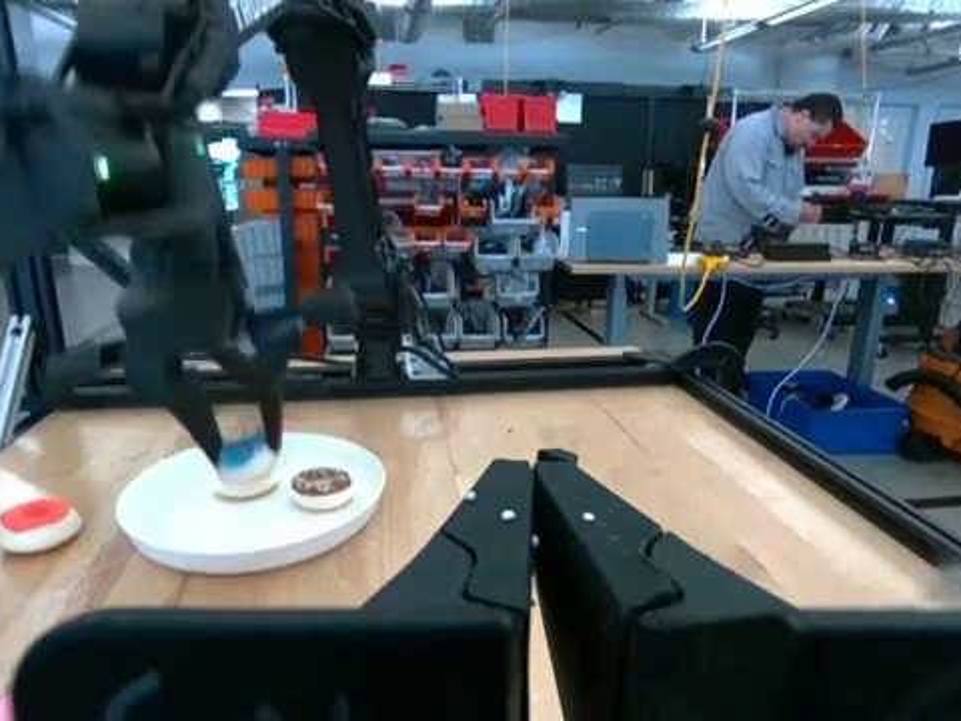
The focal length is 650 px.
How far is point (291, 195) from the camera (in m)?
2.622
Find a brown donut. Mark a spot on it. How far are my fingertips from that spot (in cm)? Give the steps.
Where the fingertips would meet: at (529, 472), depth ≈ 10.9 cm
Brown donut: at (323, 481), depth ≈ 51.3 cm
Ahead = object depth - fingertip depth = 51.3 - 10.9 = 40.4 cm
Right of the fingertips ≈ -12.4 cm
Down from the fingertips ≈ 7.6 cm
Total distance = sqrt(ahead^2 + right^2 + down^2) = sqrt(40.4^2 + (-12.4)^2 + 7.6^2) = 42.9 cm
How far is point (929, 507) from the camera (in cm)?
197.2
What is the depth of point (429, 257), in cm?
235.3
